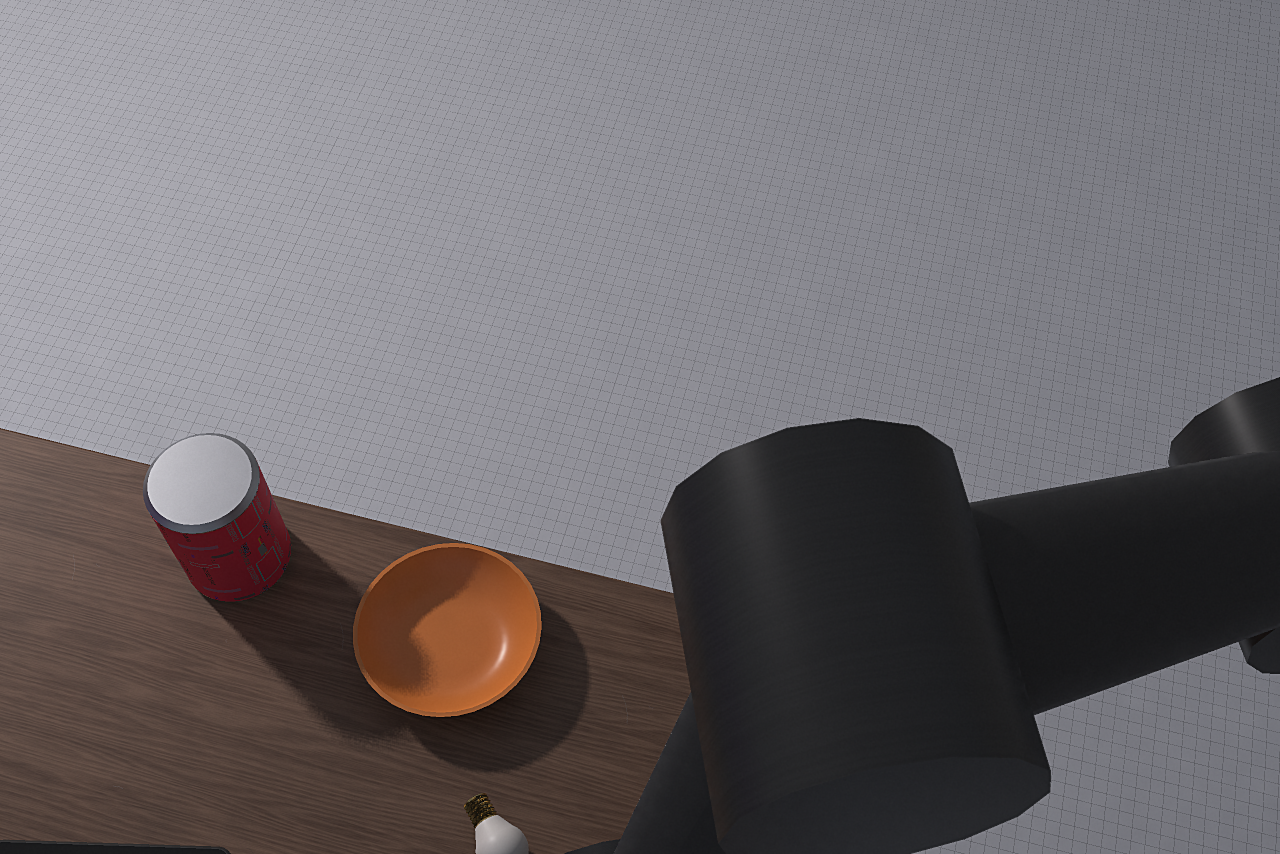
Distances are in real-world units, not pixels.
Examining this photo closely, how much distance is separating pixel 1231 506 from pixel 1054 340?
161.3 centimetres

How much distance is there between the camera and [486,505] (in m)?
1.99

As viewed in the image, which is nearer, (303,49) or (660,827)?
(660,827)

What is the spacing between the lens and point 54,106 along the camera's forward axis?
2.37m

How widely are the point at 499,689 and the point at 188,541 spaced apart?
0.22 meters

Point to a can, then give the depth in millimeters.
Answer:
(218,516), 925 millimeters

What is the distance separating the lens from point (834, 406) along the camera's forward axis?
2.07 meters

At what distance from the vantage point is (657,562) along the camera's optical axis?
76.50 inches

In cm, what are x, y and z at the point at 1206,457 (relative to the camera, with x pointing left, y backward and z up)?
(-26.3, -68.2, -1.4)

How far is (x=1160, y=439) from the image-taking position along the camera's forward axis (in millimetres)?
2043

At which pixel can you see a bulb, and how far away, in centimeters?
(493, 829), 90.3 centimeters

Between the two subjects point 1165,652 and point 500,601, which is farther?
point 500,601

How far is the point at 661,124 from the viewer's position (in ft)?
7.71

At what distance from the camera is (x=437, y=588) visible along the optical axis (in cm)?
101.2

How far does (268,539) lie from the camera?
979 millimetres

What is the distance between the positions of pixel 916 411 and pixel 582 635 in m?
1.16

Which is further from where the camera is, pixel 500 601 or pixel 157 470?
pixel 500 601

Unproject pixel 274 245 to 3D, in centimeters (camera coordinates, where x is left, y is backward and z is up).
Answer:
(55.3, -222.2, 27.4)

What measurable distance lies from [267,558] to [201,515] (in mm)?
76
